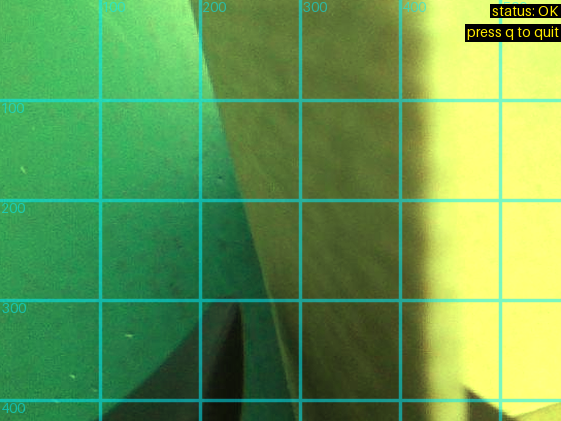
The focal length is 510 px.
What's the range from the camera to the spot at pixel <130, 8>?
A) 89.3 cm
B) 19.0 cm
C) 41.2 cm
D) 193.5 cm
B
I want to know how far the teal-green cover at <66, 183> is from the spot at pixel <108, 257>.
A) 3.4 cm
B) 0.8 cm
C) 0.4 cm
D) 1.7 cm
A
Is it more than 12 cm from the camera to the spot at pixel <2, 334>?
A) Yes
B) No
A
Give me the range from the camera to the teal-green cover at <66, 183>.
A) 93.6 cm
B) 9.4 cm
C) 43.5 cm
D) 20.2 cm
D
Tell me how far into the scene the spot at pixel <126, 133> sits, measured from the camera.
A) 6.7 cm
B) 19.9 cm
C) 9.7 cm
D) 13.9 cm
B
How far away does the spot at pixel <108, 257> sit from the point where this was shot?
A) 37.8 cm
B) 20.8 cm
B
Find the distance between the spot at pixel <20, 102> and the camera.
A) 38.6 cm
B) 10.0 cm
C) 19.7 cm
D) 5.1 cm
C
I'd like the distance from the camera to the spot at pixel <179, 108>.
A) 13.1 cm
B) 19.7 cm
B
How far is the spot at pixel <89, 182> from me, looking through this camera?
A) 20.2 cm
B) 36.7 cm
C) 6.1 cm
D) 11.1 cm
A
